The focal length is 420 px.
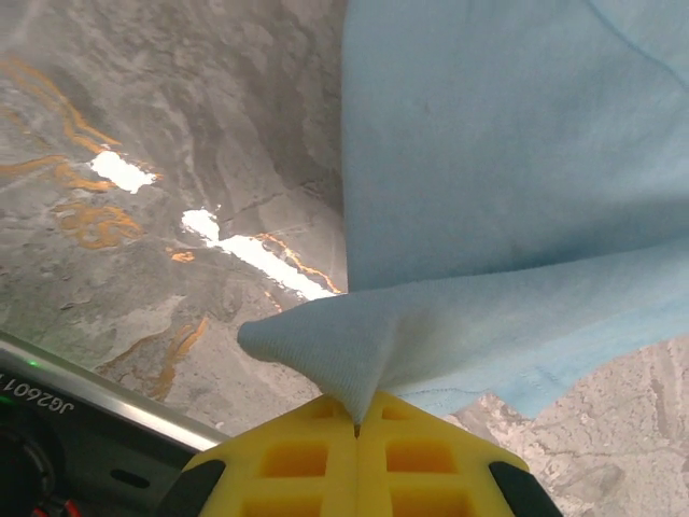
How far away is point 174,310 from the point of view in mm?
149

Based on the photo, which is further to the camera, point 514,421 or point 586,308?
point 514,421

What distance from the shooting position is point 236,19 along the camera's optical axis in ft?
0.375

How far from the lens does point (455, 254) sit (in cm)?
15.0

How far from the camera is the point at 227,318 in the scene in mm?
153

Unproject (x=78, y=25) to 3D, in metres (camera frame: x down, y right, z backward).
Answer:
(-0.062, -0.072, -0.110)

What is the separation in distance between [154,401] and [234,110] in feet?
0.377

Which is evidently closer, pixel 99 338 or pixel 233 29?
pixel 233 29

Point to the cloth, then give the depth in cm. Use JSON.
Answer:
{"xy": [345, 351], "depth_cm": 8.6}

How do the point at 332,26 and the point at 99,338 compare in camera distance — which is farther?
the point at 99,338

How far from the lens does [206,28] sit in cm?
11.4

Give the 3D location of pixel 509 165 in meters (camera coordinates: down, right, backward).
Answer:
(-0.031, 0.053, -0.141)

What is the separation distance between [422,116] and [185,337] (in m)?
0.112

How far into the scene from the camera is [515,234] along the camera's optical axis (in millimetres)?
150

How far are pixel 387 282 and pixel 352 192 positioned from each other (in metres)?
0.034

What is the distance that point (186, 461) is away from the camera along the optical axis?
17.3cm

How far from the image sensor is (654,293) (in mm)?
158

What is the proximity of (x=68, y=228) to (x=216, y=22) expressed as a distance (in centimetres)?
7.8
